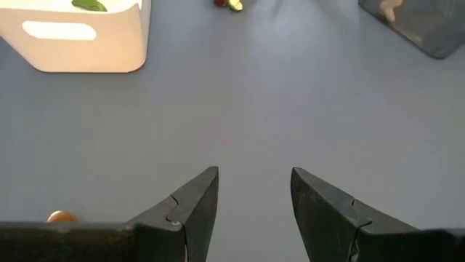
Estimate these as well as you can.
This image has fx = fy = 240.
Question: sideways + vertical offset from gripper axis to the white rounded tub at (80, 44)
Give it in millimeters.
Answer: left 163, then up 60

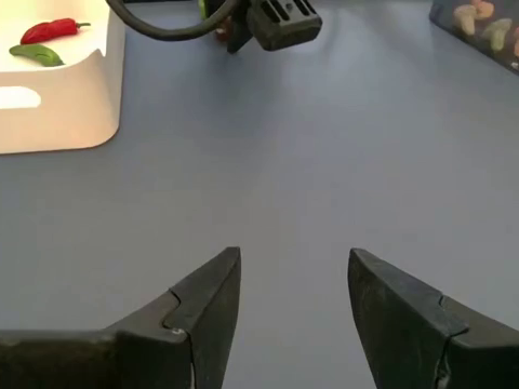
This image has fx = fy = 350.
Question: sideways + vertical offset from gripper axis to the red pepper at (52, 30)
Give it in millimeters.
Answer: left 215, then up 93

